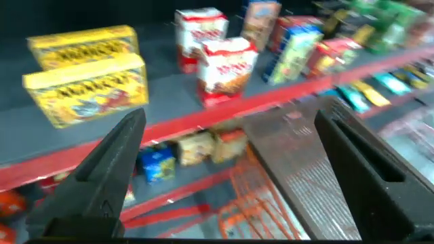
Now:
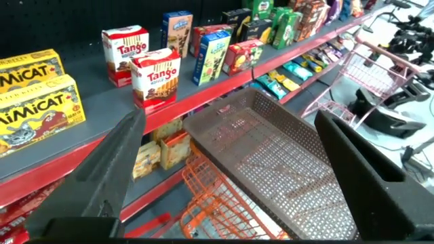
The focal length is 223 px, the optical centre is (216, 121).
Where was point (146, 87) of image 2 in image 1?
[212, 80]
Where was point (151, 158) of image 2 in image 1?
[203, 150]
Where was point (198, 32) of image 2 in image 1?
[281, 24]
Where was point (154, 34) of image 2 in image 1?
[233, 21]
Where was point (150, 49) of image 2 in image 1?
[225, 38]
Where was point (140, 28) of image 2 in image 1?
[216, 12]
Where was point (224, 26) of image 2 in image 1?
[312, 19]
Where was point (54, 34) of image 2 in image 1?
[136, 12]
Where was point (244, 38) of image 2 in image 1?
[335, 36]
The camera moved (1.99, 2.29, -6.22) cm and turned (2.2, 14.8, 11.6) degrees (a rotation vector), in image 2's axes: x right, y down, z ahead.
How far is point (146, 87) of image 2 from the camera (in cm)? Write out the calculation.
In image 1: (212, 80)
Lens distortion: small
With the camera's turn undone = (212, 80) rotated by (-2.2, -14.8, -11.6) degrees = (146, 95)
Parallax in y = 95 - 87 = 8 px, too small to triangulate
Depth by eye ≈ 49.2 cm
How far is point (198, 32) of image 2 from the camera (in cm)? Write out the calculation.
In image 1: (281, 24)
Lens distortion: small
With the camera's turn undone = (281, 24) rotated by (-2.2, -14.8, -11.6) degrees = (203, 32)
Parallax in x = 203 - 198 = 5 px, too small to triangulate
Depth by eye ≈ 73.2 cm
